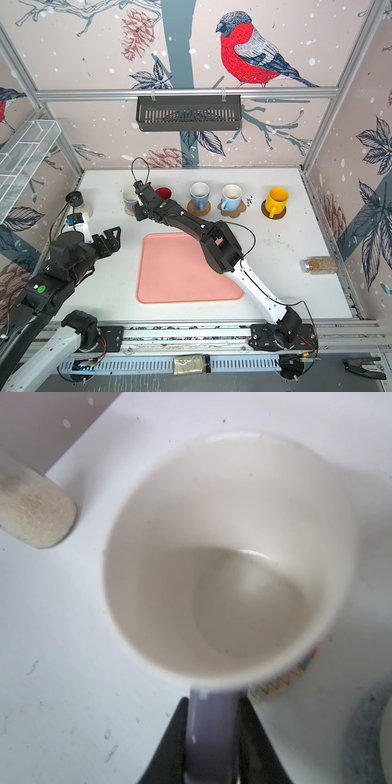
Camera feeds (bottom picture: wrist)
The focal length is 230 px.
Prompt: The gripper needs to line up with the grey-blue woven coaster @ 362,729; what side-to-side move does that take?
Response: right by 0.076 m

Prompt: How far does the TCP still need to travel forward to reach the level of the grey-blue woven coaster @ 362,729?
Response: approx. 0.010 m

